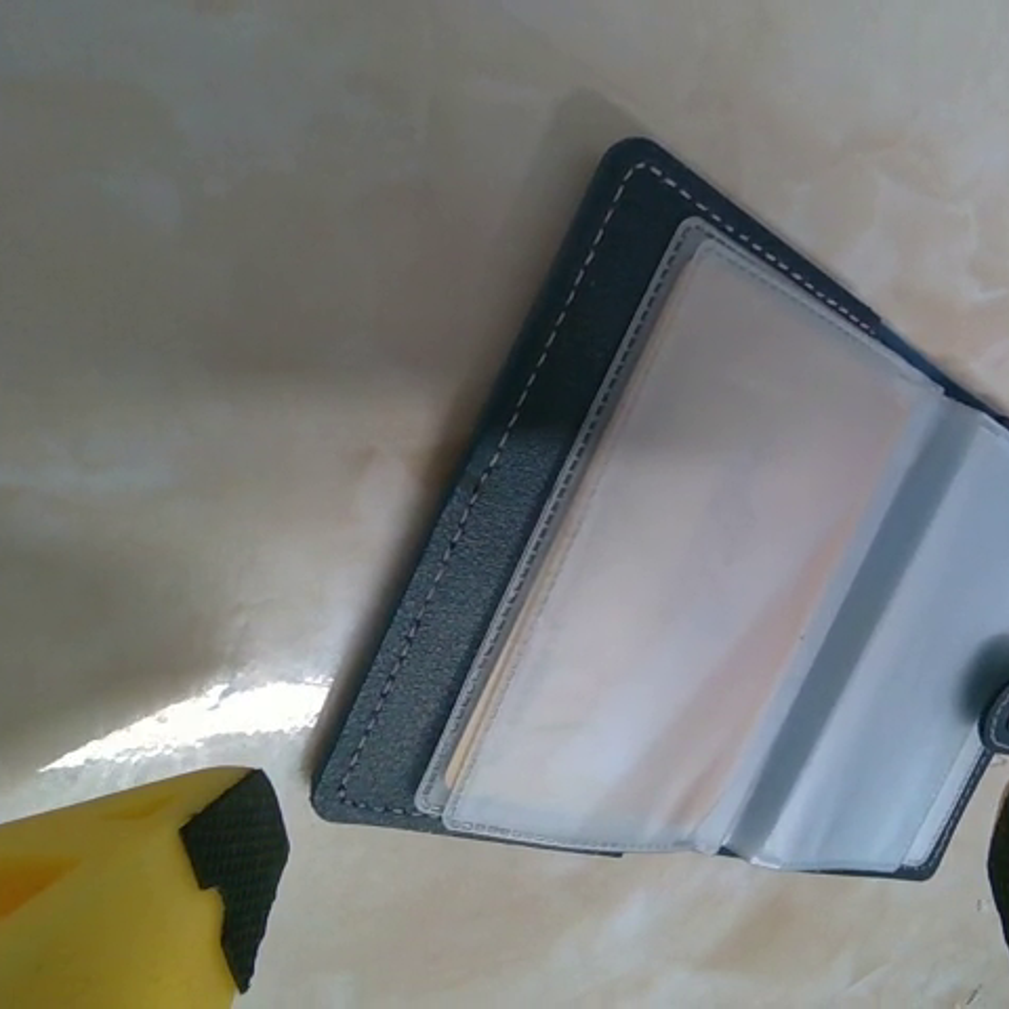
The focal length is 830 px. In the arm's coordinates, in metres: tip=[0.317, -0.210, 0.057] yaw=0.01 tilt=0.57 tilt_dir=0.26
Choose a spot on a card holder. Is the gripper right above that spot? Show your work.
Card holder: at (476, 682)
Spot straight below the gripper: (509, 681)
Error right in the picture ≈ -0.004 m
Error up in the picture ≈ 0.000 m
Picture right, in the arm's axes = (cos(yaw), sin(yaw)) = (cos(0.01), sin(0.01)) = (1.000, 0.010)
Picture up, in the arm's axes = (-sin(yaw), cos(yaw)) = (-0.010, 1.000)
Move = error right · picture right + error up · picture up = -0.004 · (1.000, 0.010) + 0.000 · (-0.010, 1.000) = (-0.004, 0.000) m
New position = tip + move = (0.317, -0.210) + (-0.004, 0.000) = (0.313, -0.210) m
Distance to move = √((-0.004)² + 0.000²) = 0.004 m
Lined up (within 0.02 m)? 0.004 < 0.02, so yes
